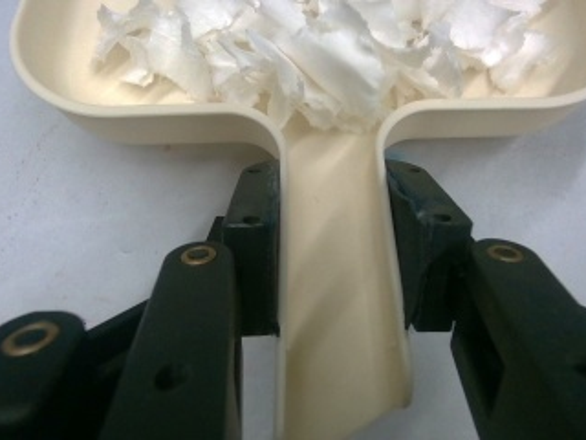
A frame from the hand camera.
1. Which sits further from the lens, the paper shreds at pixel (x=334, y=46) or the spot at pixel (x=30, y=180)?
The spot at pixel (x=30, y=180).
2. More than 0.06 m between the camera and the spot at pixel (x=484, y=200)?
Yep.
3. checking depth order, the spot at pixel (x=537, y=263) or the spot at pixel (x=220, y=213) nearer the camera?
The spot at pixel (x=537, y=263).
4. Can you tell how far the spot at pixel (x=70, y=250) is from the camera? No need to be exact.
0.13 m.
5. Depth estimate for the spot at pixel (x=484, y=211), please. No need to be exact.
0.13 m.
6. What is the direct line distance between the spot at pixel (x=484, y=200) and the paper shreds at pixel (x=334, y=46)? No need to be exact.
0.07 m.
